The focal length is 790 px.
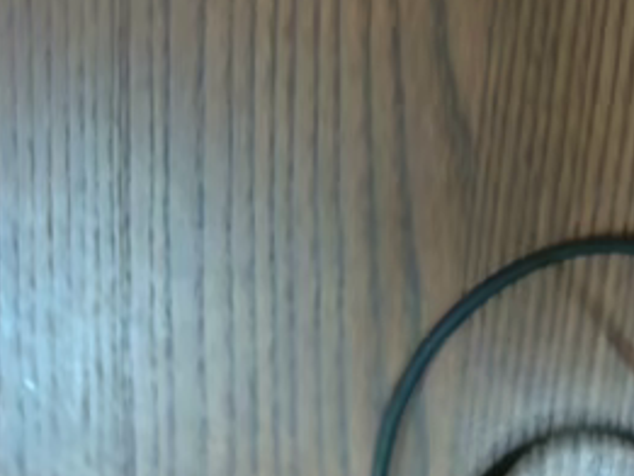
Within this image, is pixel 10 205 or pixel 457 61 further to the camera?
pixel 10 205

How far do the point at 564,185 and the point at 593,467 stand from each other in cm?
6.9

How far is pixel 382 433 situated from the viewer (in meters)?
0.193

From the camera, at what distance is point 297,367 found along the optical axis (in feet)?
0.650

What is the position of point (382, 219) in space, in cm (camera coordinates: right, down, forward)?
(1.6, -0.4, 19.0)

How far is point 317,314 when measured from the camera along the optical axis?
19.6cm

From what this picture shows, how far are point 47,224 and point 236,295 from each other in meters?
0.052

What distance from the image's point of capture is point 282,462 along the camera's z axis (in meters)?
0.201

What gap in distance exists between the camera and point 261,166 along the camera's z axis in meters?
0.197

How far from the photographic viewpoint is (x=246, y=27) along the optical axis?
19.6cm

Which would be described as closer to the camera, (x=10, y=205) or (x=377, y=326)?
(x=377, y=326)

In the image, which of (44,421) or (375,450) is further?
(44,421)

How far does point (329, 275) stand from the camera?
0.194 m

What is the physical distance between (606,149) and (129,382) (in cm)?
13.2

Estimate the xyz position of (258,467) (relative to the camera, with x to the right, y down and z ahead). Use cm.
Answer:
(-1.5, 5.9, 20.2)

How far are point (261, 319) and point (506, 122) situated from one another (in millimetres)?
76

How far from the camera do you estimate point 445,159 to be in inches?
7.31

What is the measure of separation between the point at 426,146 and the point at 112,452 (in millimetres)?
114

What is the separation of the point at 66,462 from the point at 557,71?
160mm

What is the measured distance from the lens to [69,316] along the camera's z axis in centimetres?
21.3

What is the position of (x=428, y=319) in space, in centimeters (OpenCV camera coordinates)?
(2.7, 2.0, 18.9)
